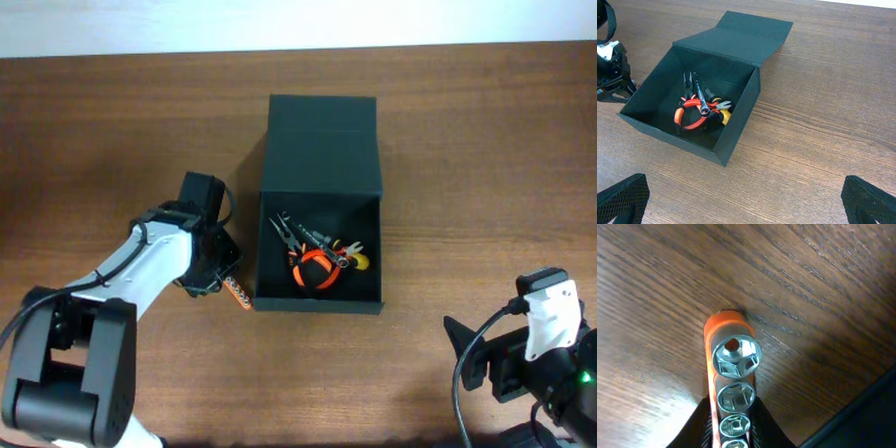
Please tell me the depth of the orange socket rail at pixel (723, 317) as seen from the camera. A rough figure will do. Reply in plain English.
In this image, the depth of the orange socket rail at pixel (723, 317) is roughly 3 inches.
Guess how far the spot at (667, 384) is from the lens. A rough figure will do. Reply in plain English.
The camera is separated from the spot at (667, 384) by 4 inches.
Can you tell if the spot at (729, 316) is more than 1.3 inches away from the camera? (Y/N)
Y.
What's the z-distance of the spot at (672, 347) from the camera? A rough figure will do. Reply in plain English.
The image puts the spot at (672, 347) at a depth of 3 inches.
Is the spot at (654, 382) more than 2 inches from where the picture was taken? (Y/N)
Y.
How far is the spot at (612, 279) from me, looking through this camera? A rough figure will do. Reply in plain English.
From the viewpoint of this photo, the spot at (612, 279) is 3 inches away.
